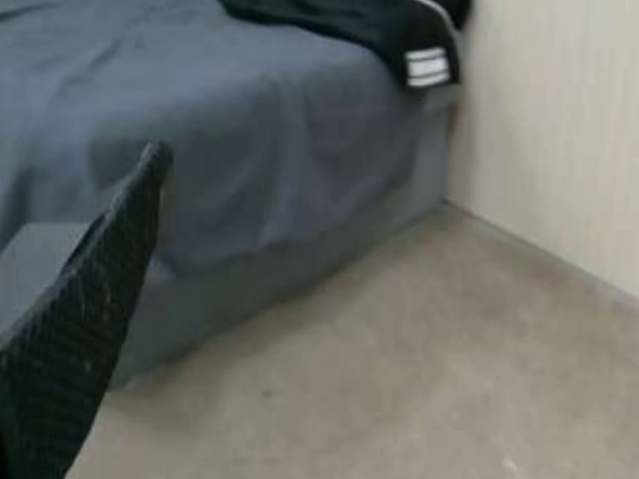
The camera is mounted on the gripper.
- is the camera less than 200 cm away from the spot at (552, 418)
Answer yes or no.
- yes
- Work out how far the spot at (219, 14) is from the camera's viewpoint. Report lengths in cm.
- Estimated at 101.6 cm.
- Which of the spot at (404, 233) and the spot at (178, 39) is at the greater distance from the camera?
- The spot at (404, 233), I'd say.
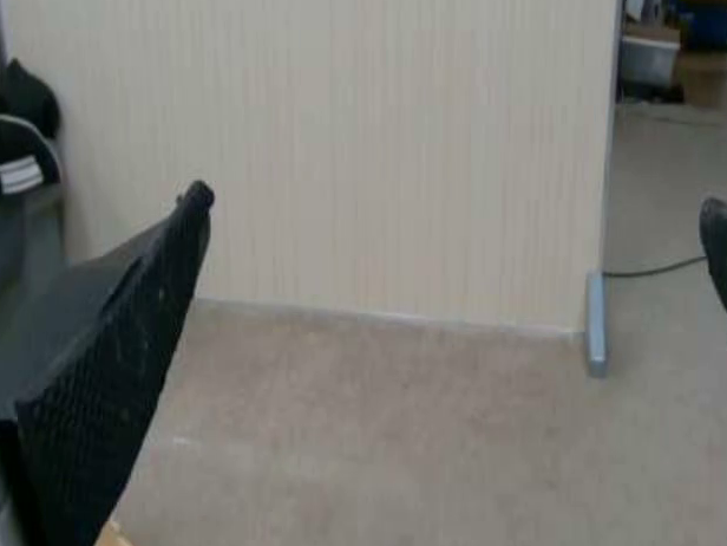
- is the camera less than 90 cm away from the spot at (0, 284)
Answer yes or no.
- no
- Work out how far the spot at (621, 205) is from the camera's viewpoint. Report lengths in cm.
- Estimated at 181.4 cm.
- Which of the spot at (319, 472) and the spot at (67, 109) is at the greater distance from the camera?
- The spot at (67, 109), I'd say.
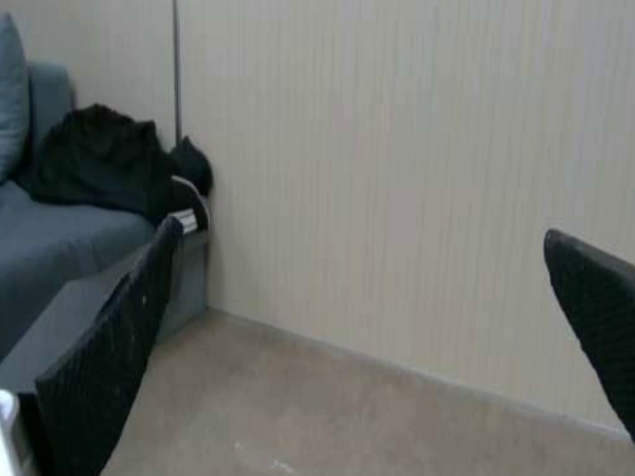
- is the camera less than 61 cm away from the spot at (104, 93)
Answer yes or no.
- no
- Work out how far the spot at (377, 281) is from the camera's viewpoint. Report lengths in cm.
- Estimated at 108.9 cm.
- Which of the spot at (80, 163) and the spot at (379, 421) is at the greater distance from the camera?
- The spot at (80, 163), I'd say.
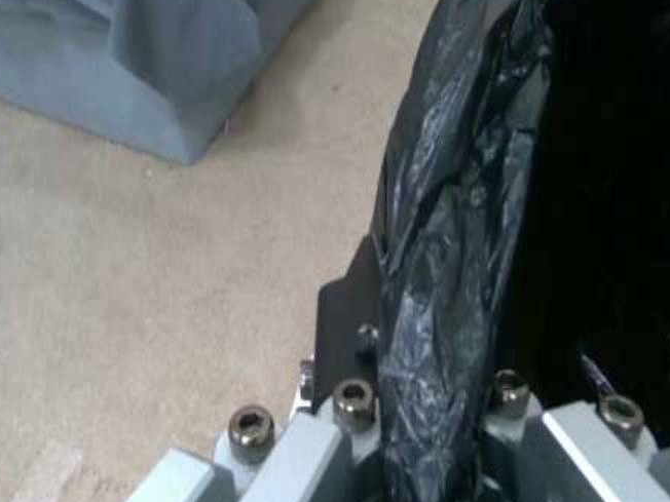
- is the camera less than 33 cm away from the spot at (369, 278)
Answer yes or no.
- yes
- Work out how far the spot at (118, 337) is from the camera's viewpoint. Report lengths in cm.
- Estimated at 59.4 cm.
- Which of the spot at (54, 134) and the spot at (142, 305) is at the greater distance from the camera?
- The spot at (54, 134), I'd say.
